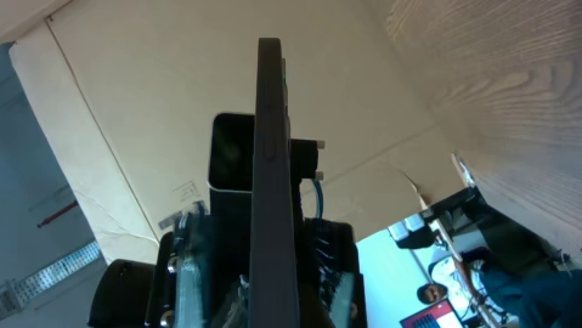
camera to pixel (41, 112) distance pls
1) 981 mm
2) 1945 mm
1
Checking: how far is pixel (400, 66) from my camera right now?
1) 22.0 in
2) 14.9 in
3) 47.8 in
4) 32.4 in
4
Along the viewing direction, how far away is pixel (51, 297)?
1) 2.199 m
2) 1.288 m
1
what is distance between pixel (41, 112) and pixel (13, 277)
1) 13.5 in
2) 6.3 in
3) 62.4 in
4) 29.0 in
3
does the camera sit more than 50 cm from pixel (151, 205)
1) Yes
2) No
1
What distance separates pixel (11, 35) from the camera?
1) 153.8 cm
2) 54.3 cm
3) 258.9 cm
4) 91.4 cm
4
